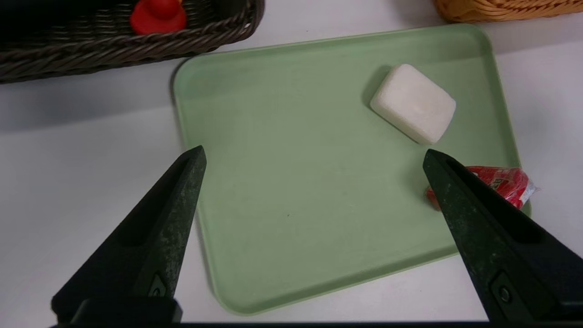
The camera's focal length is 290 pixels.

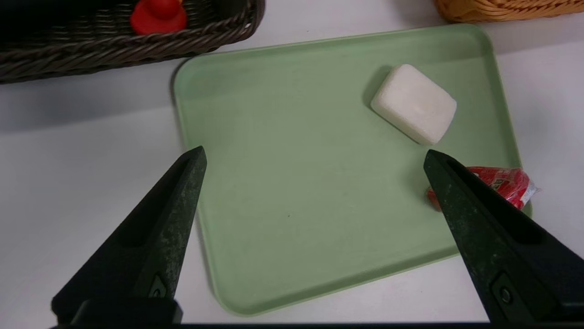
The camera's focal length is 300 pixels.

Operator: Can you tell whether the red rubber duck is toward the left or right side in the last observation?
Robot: Left.
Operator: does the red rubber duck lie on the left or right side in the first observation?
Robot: Left.
